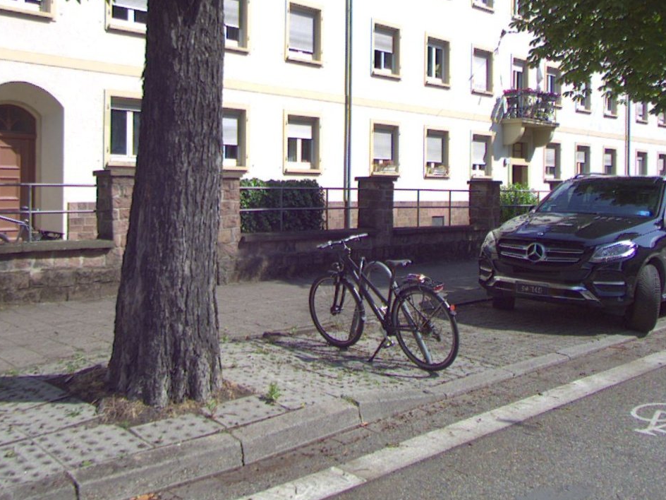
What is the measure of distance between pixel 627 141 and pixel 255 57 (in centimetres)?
2294

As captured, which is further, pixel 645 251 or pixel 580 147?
pixel 580 147

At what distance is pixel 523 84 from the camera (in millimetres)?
28310

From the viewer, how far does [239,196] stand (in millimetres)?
11111

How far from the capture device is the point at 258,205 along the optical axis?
37.3 feet

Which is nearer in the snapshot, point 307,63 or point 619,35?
point 619,35

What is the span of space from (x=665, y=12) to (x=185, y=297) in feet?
32.2

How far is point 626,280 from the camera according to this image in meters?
7.96

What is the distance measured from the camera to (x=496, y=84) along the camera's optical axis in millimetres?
26357

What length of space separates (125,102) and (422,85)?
11053 millimetres

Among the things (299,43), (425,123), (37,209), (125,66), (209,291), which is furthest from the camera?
(425,123)

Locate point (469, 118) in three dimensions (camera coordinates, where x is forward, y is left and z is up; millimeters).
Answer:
(25248, -4784, 4490)

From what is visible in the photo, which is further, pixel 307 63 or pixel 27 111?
pixel 307 63

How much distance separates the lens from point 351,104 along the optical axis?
20663mm

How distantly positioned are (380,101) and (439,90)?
3.09 metres

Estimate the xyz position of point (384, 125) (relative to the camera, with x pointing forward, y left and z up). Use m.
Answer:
(22.18, -1.58, 3.80)

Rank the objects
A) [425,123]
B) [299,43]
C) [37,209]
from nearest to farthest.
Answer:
[37,209] < [299,43] < [425,123]

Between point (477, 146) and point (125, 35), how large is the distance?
14.7 metres

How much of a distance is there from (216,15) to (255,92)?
45.8 feet

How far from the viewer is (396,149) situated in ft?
74.3

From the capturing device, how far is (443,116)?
24139mm

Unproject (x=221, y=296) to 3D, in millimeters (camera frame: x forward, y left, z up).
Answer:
(8877, 1426, -576)

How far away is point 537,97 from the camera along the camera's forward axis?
28.6 meters
